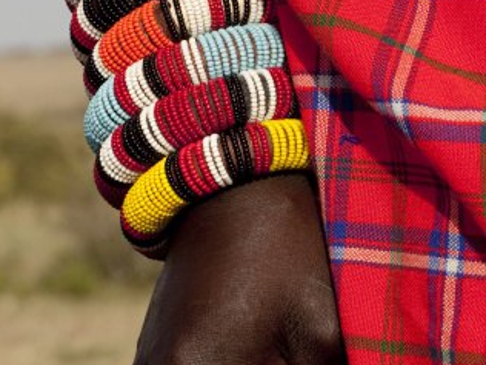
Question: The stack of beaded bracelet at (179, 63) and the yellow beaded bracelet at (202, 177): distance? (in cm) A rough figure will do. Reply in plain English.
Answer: The real-world distance between the stack of beaded bracelet at (179, 63) and the yellow beaded bracelet at (202, 177) is approximately 5 centimetres.

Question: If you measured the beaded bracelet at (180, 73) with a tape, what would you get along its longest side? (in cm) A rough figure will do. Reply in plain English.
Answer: The estimate for the length of the beaded bracelet at (180, 73) is 8 centimetres.

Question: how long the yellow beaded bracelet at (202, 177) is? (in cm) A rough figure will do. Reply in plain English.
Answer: The span of the yellow beaded bracelet at (202, 177) along its longest direction is 8 centimetres.

